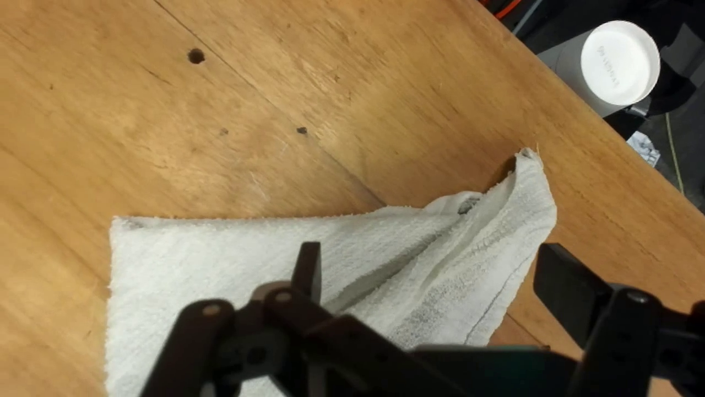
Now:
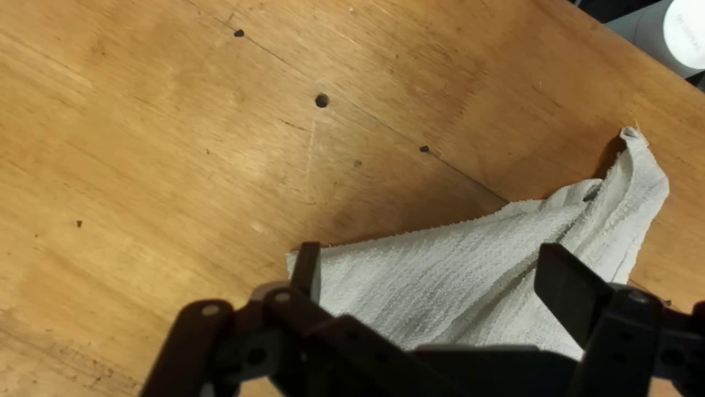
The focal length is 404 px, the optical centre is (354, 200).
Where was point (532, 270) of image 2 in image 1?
[388, 280]
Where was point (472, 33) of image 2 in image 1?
[375, 18]
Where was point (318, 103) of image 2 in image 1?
[191, 58]
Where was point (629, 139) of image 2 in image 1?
[522, 158]
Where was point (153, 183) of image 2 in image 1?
out of view
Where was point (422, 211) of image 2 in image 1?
[288, 198]
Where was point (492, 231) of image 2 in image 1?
[347, 228]
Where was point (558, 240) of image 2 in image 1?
[421, 251]
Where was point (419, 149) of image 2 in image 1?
[297, 129]
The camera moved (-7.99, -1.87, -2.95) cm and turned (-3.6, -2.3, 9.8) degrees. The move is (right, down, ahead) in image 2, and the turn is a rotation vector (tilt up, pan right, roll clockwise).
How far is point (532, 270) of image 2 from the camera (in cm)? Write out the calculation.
Same point in image 1: (388, 280)
Lens distortion: small
With the camera's turn undone = (388, 280) rotated by (3.6, 2.3, -9.8) degrees = (415, 246)
Shift in x = 415 − 532 = -117 px
Pixels from centre = 415 − 354 = 61 px
Depth = (focal length × move right − pixels from centre × move ahead) ÷ shift = (404 × (-7.99) − 61 × (-2.95)) ÷ (-117) = (-3227.96 − (-179.95)) ÷ (-117) = -3048.01 ÷ (-117) = 26.1 cm
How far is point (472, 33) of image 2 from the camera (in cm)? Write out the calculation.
Same point in image 1: (375, 18)
Lens distortion: small
With the camera's turn undone = (375, 18) rotated by (3.6, 2.3, -9.8) degrees = (358, -16)
Shift in x = 358 − 472 = -114 px
Pixels from centre = 358 − 354 = 4 px
Depth = (focal length × move right − pixels from centre × move ahead) ÷ shift = (404 × (-7.99) − 4 × (-2.95)) ÷ (-114) = (-3227.96 − (-11.8)) ÷ (-114) = -3216.16 ÷ (-114) = 28.2 cm
